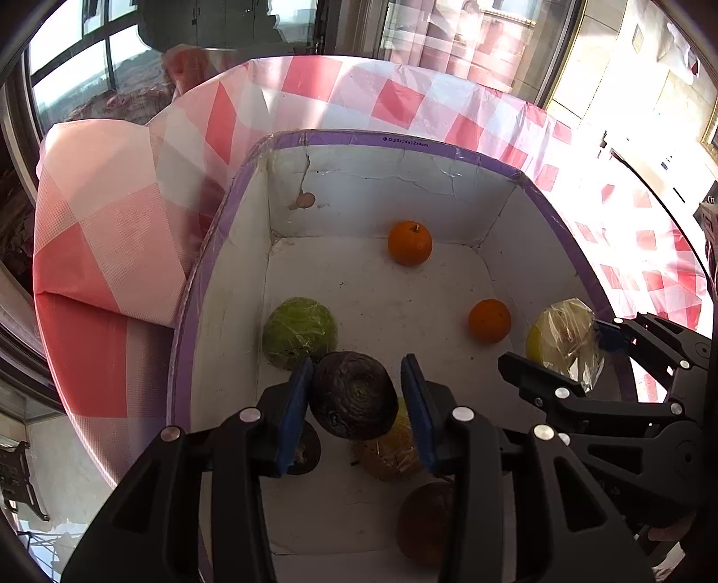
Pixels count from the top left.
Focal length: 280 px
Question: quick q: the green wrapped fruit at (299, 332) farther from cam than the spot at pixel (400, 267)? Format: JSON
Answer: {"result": false}

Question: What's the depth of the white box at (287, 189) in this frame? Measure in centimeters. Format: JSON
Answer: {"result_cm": 22.6}

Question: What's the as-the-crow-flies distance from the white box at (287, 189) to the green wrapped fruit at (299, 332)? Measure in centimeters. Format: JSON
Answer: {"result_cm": 12.6}

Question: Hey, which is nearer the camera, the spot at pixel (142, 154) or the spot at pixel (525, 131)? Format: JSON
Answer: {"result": "spot at pixel (142, 154)"}

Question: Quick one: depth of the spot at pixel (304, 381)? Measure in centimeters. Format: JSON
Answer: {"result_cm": 9.9}

